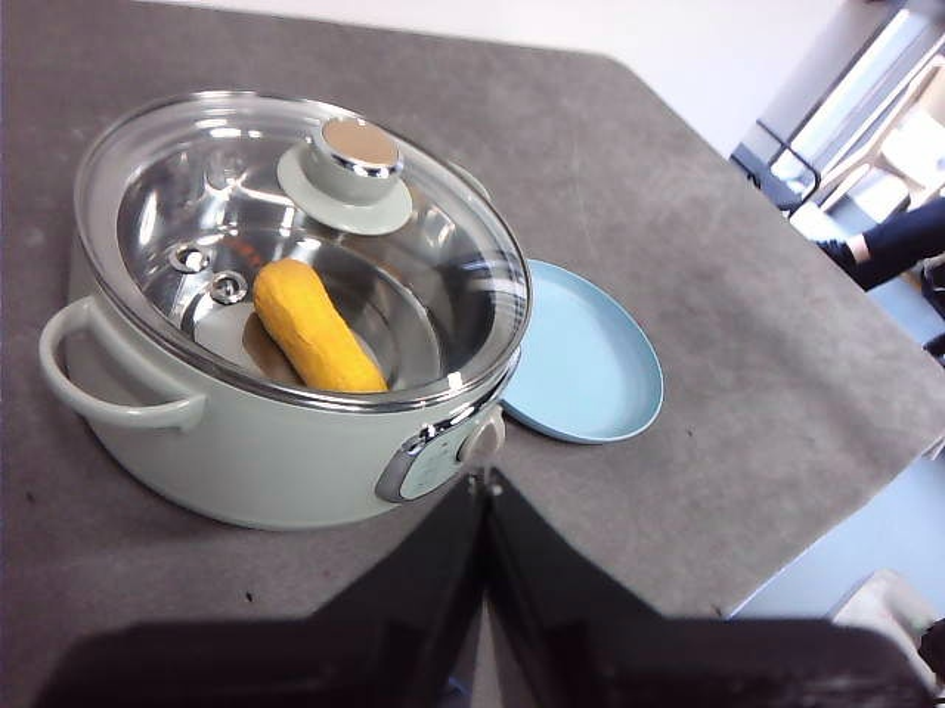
> Approach-axis distance from fingertips to the steamer seen at (x=266, y=444), please. Round it. Tell me briefly.
Around 16 centimeters to go.
> For alignment with the steamer seen at (x=266, y=444), what lateral step should the arm take? Round it. Tell me briefly.
Probably 10 centimeters to the left.
